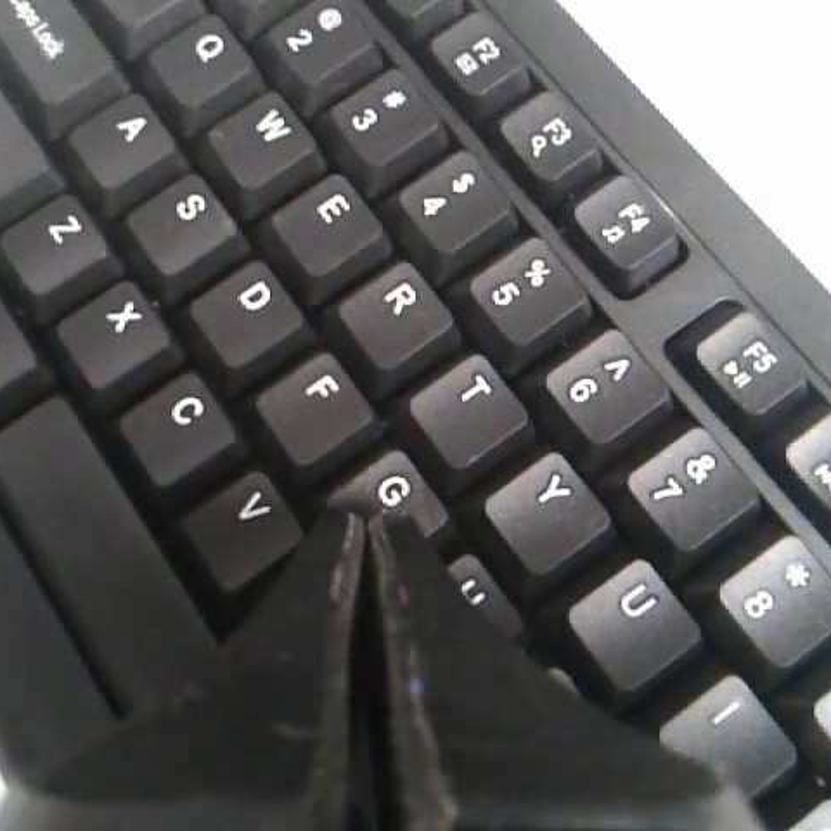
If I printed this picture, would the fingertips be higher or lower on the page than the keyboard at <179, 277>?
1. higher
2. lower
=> 2
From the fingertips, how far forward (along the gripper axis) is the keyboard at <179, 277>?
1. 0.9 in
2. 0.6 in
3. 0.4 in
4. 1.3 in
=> 4
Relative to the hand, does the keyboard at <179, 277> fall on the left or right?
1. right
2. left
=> 2
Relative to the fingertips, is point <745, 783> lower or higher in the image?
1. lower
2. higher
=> 1
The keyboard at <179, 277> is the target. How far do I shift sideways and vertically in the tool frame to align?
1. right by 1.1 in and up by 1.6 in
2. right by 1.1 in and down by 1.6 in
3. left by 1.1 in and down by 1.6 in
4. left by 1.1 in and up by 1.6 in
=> 4
